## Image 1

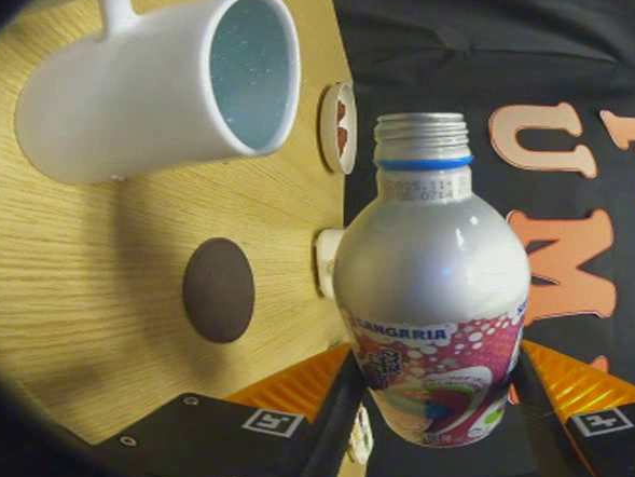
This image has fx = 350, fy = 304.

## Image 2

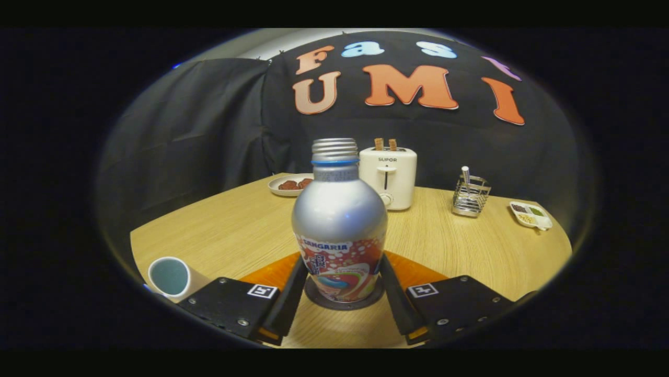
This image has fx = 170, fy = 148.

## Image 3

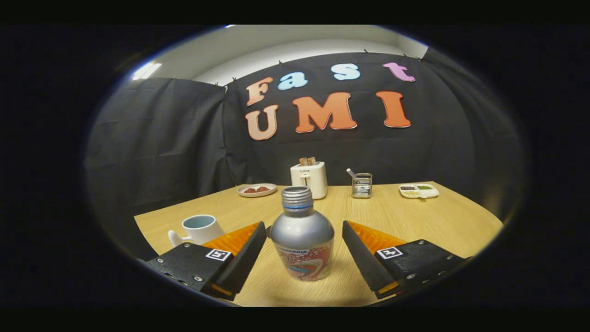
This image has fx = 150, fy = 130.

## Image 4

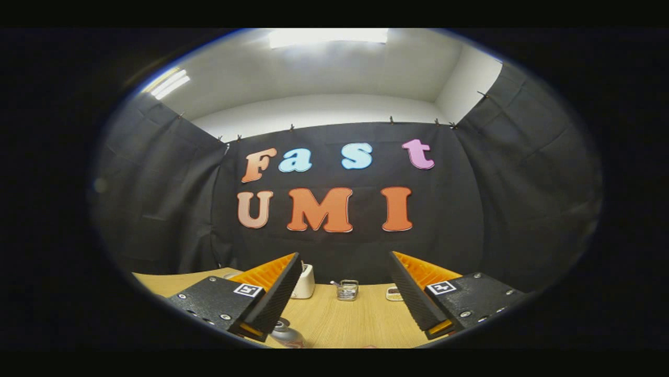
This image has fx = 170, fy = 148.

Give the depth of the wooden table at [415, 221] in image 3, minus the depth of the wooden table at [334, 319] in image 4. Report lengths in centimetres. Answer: -16.1
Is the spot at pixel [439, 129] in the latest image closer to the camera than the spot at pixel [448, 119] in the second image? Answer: no
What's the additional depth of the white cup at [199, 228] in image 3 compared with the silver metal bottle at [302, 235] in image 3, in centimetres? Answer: 7.5
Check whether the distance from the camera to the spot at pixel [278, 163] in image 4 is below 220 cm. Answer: yes
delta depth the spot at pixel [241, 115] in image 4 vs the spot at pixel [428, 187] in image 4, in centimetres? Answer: 47.0
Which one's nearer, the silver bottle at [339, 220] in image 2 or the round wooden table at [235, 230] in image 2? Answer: silver bottle
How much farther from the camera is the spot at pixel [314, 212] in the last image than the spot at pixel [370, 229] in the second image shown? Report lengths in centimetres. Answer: 87.0
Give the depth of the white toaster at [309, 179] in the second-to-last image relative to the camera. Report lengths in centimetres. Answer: 60.1
